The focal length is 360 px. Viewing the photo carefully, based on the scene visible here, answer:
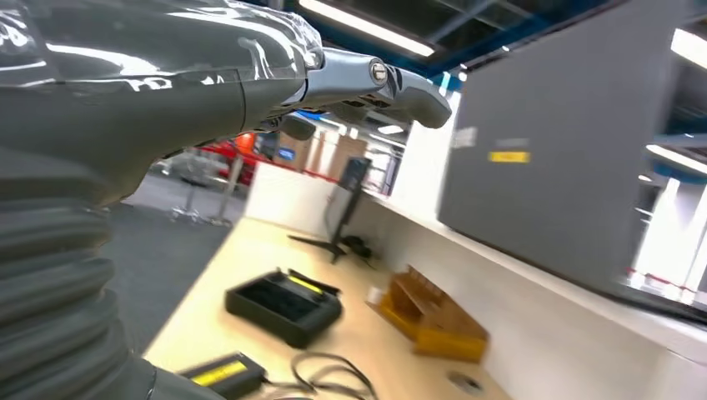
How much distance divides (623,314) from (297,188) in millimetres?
1460

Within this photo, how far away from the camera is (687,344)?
0.25 metres

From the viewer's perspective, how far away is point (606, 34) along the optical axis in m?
0.32

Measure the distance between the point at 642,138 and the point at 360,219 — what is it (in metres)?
1.57

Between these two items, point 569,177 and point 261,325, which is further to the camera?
point 261,325

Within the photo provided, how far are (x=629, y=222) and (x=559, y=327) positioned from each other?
1.225 ft

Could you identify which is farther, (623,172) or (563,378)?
(563,378)

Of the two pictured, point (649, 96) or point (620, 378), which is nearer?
point (649, 96)

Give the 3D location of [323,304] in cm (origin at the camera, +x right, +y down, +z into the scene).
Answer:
(-5.9, 19.4, 69.1)

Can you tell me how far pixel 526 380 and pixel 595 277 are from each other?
1.343 ft

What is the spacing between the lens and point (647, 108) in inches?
10.74

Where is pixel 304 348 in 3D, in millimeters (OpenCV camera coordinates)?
(-83, 243, 598)

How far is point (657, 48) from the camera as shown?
27.4cm

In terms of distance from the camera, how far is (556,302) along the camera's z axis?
595 millimetres

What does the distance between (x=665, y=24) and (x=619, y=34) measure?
4.0 centimetres

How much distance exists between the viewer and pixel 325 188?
1.69 meters

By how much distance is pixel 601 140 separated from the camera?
30.8 centimetres

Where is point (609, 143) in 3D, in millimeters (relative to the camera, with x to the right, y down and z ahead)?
(215, -51, 301)

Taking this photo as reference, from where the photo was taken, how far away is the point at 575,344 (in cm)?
53.9

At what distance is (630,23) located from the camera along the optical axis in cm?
29.9

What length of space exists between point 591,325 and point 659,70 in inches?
15.60
